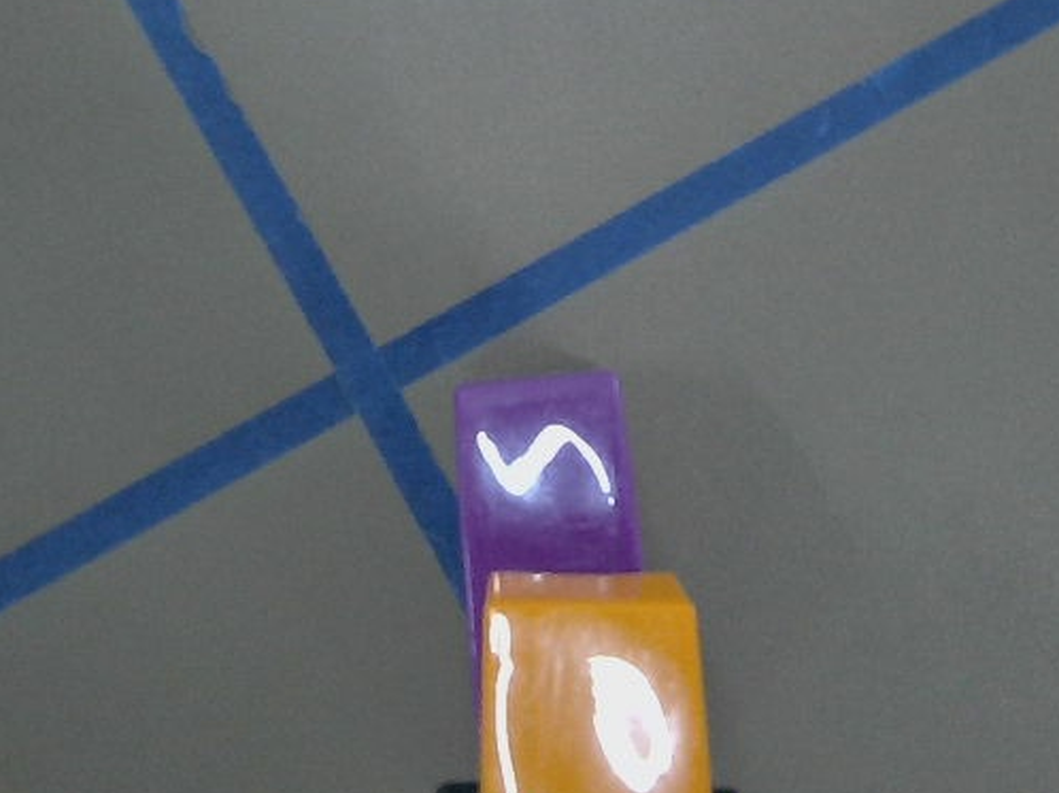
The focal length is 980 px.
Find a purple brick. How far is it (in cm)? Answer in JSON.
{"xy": [549, 479], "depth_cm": 17.6}
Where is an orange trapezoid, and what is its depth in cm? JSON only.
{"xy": [592, 706], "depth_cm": 13.9}
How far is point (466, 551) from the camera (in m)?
0.178
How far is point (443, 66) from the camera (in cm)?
20.9
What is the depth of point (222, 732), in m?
0.204
